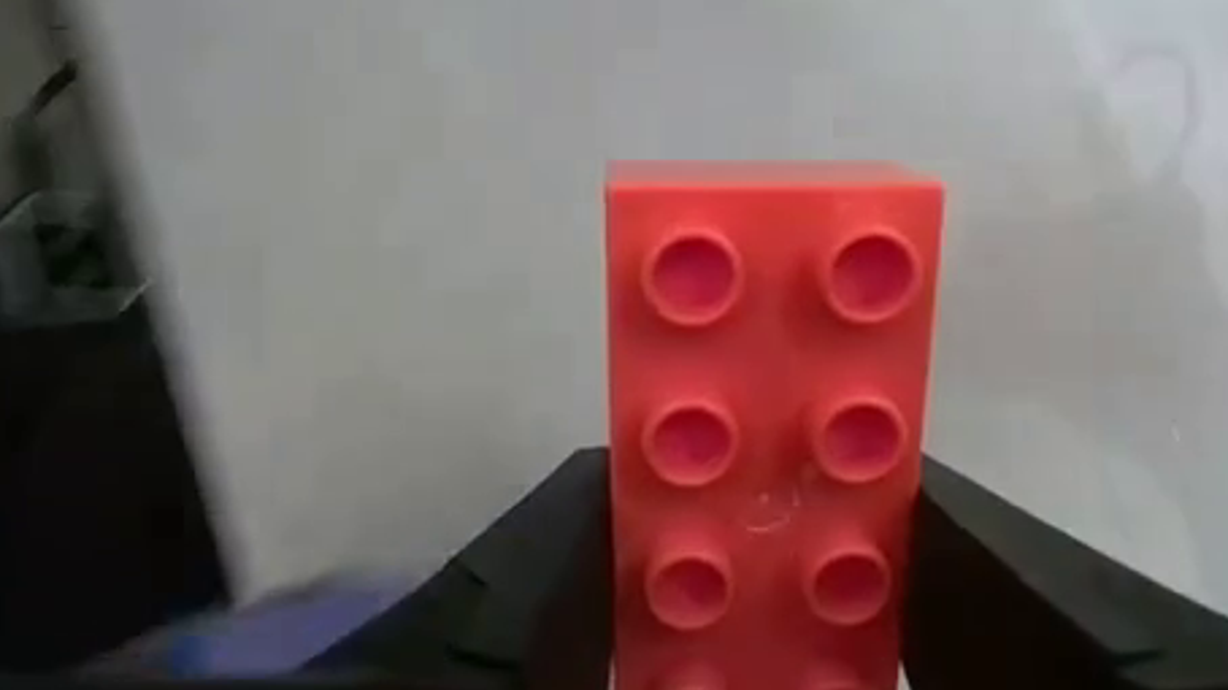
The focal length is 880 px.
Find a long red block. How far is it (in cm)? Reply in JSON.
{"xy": [774, 453], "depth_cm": 8.5}
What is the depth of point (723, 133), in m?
0.255
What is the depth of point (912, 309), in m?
0.083
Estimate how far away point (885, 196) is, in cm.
8.1
